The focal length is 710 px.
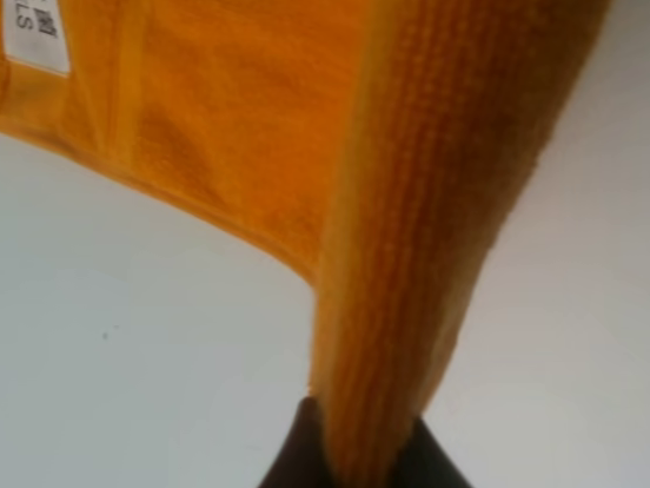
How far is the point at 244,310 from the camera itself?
315 millimetres

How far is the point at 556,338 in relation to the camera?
251 mm

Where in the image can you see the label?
[33,13]

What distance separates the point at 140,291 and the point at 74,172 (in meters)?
0.064

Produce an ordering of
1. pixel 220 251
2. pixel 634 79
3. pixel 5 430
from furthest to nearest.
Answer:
pixel 5 430 → pixel 220 251 → pixel 634 79

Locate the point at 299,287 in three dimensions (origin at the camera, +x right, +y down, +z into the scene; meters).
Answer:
(-0.011, 0.018, 0.298)

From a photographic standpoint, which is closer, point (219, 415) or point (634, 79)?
point (634, 79)

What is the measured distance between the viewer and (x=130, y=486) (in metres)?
0.388

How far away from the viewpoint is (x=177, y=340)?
34.0cm

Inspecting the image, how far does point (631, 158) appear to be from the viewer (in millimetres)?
224

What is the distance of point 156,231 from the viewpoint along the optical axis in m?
0.327

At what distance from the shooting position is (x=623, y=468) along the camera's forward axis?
25.2cm

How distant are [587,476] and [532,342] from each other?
0.173ft

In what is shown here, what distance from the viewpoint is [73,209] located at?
0.349 metres

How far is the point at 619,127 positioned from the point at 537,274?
0.055 m

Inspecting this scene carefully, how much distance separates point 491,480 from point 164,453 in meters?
0.172

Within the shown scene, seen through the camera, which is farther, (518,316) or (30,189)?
(30,189)

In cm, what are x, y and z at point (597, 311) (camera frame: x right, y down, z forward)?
(9.1, 2.3, 24.2)
